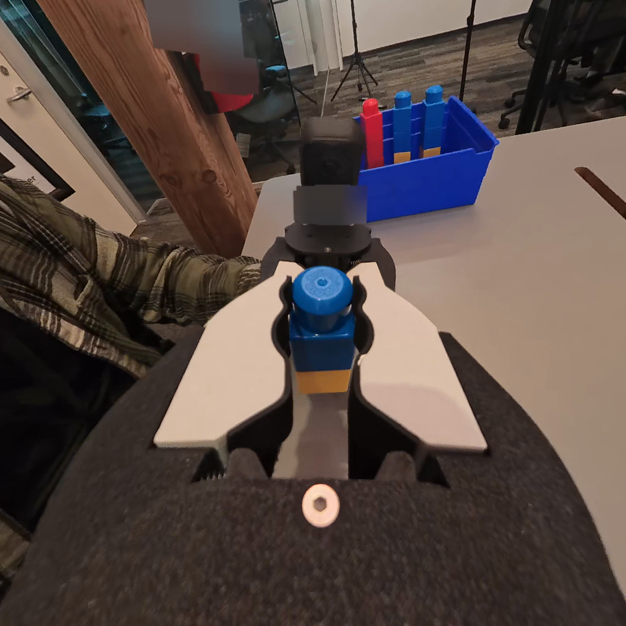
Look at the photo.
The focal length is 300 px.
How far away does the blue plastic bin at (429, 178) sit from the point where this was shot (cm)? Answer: I'd estimate 43.7cm.
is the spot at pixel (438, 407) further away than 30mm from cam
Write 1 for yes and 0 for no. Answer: 1
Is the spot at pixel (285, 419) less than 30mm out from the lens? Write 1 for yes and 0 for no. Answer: 0
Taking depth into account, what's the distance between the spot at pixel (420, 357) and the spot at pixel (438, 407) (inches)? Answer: ~0.7in
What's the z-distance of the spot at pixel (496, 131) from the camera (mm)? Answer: 2023mm or so.
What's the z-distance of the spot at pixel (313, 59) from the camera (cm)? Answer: The spot at pixel (313, 59) sits about 388.1cm away.
